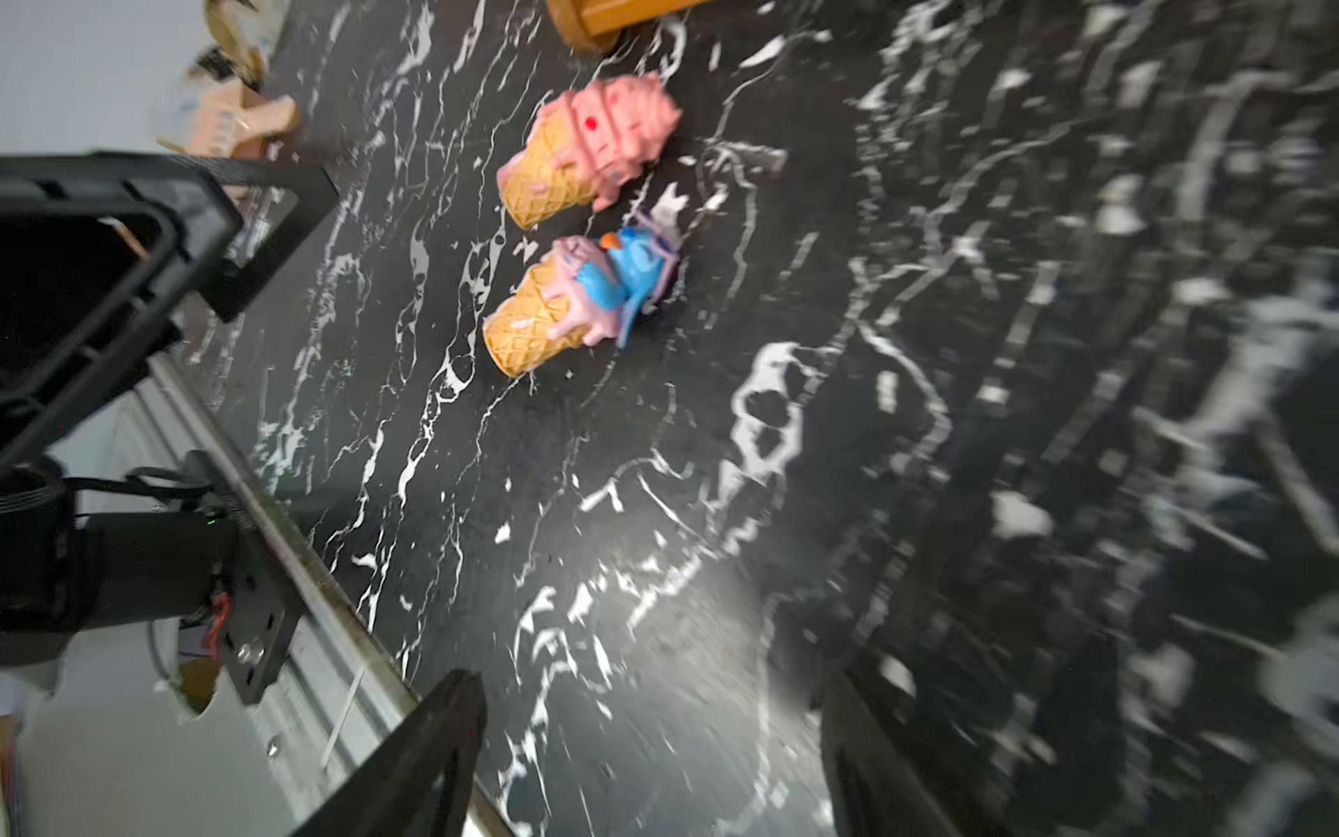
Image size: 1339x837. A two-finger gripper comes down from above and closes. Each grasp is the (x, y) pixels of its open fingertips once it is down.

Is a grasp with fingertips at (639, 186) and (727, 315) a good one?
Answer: No

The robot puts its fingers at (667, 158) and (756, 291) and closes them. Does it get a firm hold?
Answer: No

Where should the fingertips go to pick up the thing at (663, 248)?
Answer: [[532, 405], [675, 216]]

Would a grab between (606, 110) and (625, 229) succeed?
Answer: Yes

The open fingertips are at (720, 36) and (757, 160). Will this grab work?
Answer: No

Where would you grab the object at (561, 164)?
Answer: [[524, 238], [702, 105]]

